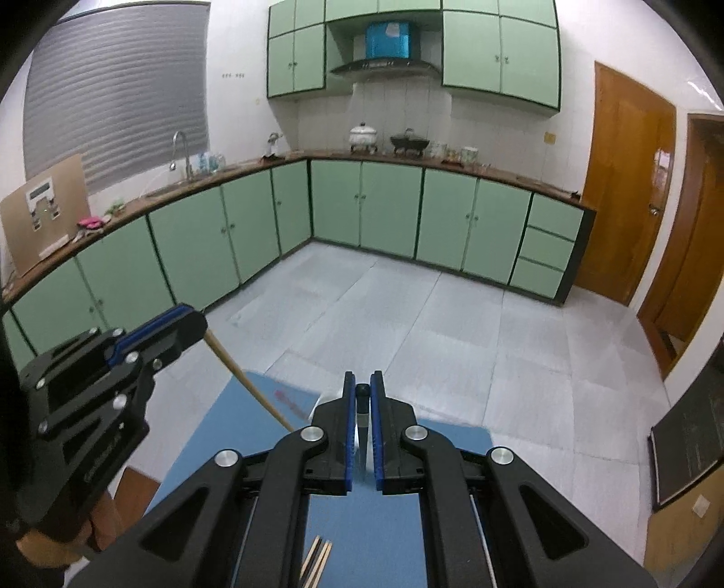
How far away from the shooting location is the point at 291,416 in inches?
20.24

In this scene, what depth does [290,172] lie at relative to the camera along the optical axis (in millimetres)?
1842

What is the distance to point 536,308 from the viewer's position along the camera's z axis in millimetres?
1669

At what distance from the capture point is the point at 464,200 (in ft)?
5.351

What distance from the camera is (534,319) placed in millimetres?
1571

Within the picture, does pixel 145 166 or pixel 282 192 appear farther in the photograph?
pixel 282 192

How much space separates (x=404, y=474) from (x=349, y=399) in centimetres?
3.8

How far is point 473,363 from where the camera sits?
1290mm

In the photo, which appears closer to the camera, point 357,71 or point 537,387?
point 537,387

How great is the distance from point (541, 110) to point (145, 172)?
2670mm

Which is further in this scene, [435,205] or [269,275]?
[269,275]

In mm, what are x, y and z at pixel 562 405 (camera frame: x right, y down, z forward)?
(981, 476, 1037)

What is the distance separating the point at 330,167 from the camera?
192.9 centimetres

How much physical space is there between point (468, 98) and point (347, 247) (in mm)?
1630

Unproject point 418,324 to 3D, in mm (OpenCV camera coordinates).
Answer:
(312, 93, 1525)

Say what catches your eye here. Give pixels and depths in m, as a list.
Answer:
- black-handled utensil [362, 407]: 0.114 m
- mat [254, 434]: 0.474 m

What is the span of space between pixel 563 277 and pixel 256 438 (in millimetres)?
1970

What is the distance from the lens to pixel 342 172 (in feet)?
6.266
